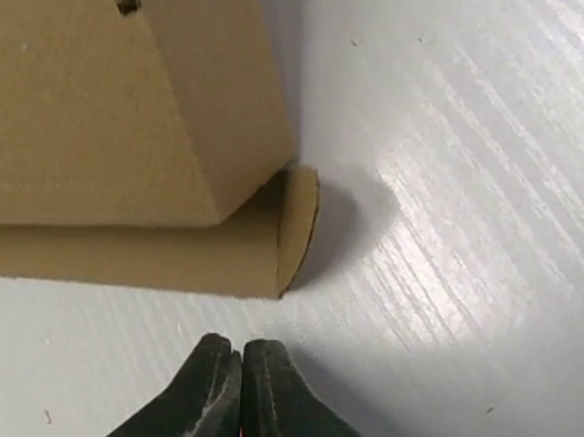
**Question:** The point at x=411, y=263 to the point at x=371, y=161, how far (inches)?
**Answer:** Estimated: 0.9 inches.

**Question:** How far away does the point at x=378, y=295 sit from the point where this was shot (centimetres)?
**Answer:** The depth is 14.2 centimetres.

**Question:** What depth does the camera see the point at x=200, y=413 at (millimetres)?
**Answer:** It's 95 millimetres away.

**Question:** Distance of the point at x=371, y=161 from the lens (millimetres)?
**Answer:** I'd say 146 millimetres.

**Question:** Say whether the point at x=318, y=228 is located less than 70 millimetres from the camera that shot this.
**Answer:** no

